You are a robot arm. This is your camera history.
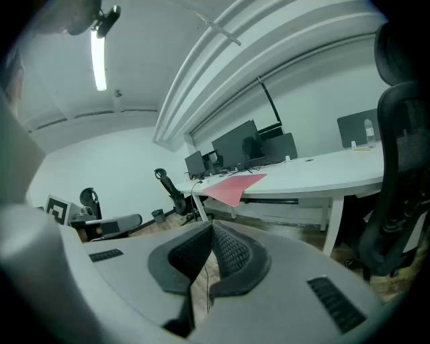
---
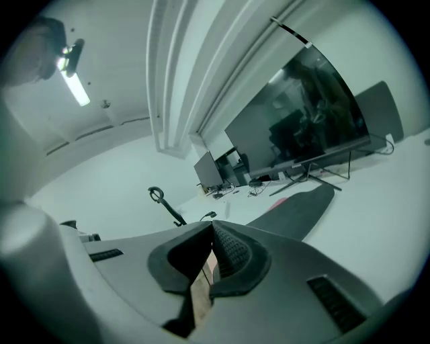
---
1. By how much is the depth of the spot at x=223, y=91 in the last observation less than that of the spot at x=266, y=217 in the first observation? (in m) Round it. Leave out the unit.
0.3
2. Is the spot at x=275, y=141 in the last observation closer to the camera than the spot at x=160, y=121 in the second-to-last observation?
yes
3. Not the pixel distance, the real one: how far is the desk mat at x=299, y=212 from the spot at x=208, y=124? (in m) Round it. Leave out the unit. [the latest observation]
1.5
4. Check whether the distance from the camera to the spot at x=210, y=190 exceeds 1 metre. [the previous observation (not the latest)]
no
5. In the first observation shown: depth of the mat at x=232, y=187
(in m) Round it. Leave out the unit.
0.7
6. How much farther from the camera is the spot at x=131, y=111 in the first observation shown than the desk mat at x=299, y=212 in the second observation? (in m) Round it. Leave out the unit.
1.9
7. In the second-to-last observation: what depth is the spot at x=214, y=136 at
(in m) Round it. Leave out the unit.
1.8
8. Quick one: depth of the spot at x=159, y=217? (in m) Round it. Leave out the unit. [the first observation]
2.1
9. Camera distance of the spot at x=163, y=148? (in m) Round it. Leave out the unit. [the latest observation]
2.2
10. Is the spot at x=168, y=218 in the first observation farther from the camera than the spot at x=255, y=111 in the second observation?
yes
